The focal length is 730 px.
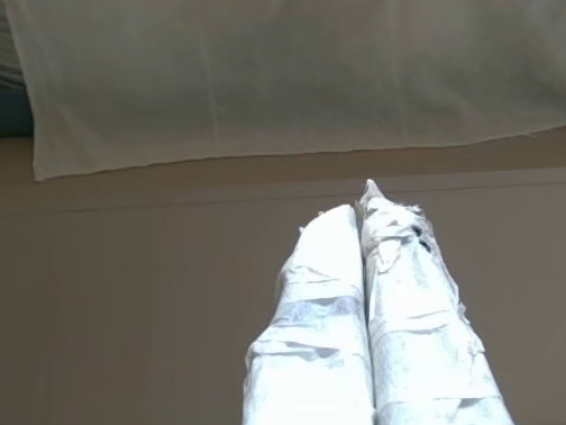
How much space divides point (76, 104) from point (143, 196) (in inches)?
3.79

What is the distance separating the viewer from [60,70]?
571 mm

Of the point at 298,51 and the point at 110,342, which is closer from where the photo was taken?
the point at 298,51

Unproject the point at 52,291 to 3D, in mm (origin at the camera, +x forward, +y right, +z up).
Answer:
(601, -192, -67)

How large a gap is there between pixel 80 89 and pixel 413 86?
0.264 meters

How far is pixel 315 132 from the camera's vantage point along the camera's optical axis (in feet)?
1.931

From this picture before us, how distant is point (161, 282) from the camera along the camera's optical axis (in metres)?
0.603

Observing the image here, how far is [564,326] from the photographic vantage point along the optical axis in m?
0.673

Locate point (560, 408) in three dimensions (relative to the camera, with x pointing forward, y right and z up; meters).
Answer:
(0.751, 0.296, -0.210)

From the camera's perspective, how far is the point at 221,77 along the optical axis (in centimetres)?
58.8

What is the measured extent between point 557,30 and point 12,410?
23.45 inches

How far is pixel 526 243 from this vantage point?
607 millimetres

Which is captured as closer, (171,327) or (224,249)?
(224,249)

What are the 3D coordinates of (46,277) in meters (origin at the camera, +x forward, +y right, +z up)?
(0.591, -0.193, -0.054)

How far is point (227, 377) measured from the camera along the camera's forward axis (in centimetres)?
68.4

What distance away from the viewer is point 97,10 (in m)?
0.550

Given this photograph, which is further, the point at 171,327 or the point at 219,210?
the point at 171,327

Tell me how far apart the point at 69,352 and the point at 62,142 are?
19.3 cm

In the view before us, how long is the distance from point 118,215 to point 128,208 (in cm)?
1.1

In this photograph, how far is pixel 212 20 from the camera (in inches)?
22.38

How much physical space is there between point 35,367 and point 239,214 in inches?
9.94
